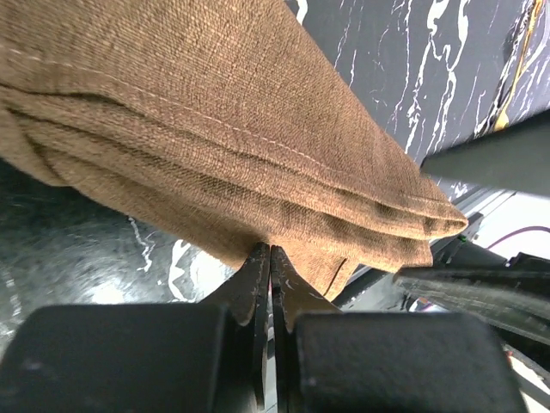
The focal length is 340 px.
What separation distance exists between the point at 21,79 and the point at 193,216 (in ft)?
0.210

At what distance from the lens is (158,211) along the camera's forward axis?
114 mm

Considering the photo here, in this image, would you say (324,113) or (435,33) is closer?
(324,113)

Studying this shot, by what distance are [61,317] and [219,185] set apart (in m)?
0.084

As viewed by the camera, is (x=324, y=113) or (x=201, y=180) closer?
(x=201, y=180)

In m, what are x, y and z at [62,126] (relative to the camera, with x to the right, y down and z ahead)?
(-0.054, -0.021, 0.084)

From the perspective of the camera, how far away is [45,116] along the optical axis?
0.080 m

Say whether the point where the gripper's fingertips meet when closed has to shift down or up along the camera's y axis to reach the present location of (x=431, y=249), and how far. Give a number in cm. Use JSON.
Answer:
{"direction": "down", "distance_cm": 2.8}

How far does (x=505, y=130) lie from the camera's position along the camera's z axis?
0.429 feet

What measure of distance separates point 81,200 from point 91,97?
0.133ft

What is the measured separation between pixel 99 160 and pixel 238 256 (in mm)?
76

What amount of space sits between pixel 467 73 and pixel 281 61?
223 millimetres

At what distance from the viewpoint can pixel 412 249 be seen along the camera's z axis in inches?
7.11

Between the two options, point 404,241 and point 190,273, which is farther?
point 404,241

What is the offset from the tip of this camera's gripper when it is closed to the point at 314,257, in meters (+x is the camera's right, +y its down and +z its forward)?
(0.023, 0.007, 0.031)

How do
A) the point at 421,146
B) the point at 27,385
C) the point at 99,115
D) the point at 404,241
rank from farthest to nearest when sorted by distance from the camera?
the point at 421,146 → the point at 404,241 → the point at 99,115 → the point at 27,385

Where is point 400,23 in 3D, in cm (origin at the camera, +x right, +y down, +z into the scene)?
(6.9, -10.4, 18.5)

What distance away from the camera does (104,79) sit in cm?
8.3

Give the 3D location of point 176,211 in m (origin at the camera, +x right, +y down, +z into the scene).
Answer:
(-0.035, 0.001, 0.118)

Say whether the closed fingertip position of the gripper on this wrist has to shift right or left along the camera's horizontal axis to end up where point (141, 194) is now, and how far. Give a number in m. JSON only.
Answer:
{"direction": "left", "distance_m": 0.041}

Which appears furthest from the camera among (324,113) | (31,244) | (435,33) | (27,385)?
(435,33)

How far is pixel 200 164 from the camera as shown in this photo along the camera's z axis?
10.4 centimetres

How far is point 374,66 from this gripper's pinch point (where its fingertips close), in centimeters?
11.9

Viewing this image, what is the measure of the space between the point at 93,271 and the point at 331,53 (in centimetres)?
13.9

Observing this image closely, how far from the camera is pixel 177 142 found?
9.6 centimetres

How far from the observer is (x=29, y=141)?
0.085m

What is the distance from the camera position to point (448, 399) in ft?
0.095
